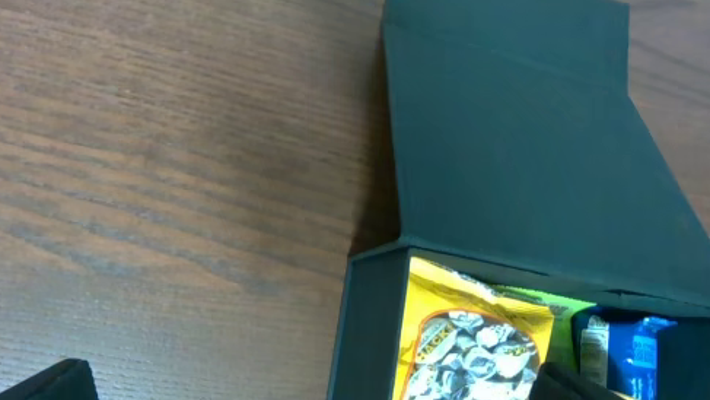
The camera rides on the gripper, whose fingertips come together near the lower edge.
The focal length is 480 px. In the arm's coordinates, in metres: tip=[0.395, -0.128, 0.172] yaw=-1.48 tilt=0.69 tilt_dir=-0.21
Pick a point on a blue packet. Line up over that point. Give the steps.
Blue packet: pixel (614, 335)
Spot straight below the gripper: (228, 339)
Error right in the picture ≈ 0.222 m
Error up in the picture ≈ 0.003 m
Picture right, in the arm's axes = (cos(yaw), sin(yaw)) = (cos(-1.48), sin(-1.48)) = (0.091, -0.996)
Picture up, in the arm's axes = (-sin(yaw), cos(yaw)) = (0.996, 0.091)
Move = error right * picture right + error up * picture up = 0.222 * (0.091, -0.996) + 0.003 * (0.996, 0.091) = (0.023, -0.221) m
Target = tip + move = (0.395, -0.128) + (0.023, -0.221) = (0.418, -0.349) m
Length of the move = sqrt(0.023^2 + (-0.221)^2) = 0.222 m
Lined up to begin with (within 0.02 m)? 0.222 >= 0.02, so no
